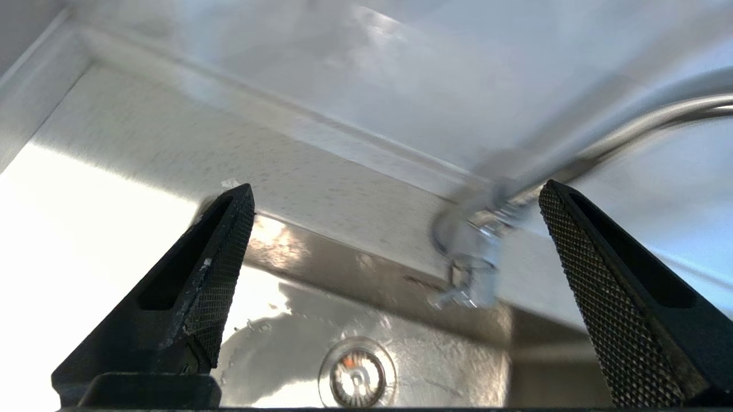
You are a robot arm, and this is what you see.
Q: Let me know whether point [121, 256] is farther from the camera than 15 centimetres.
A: Yes.
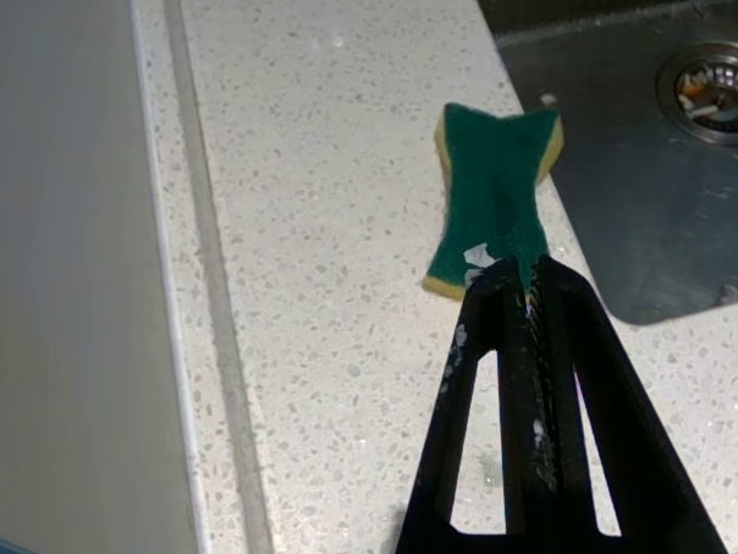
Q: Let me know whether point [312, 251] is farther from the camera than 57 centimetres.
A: No.
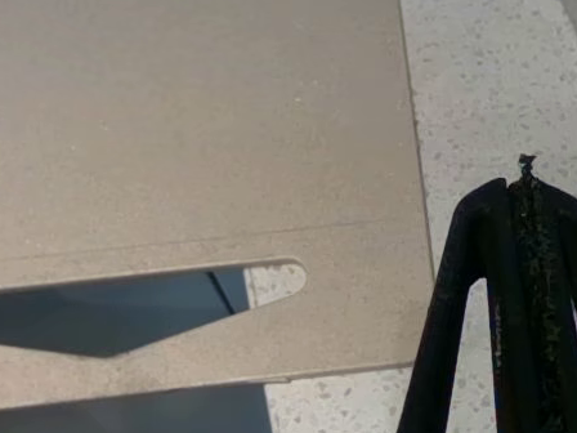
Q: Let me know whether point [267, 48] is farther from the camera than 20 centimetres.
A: Yes.
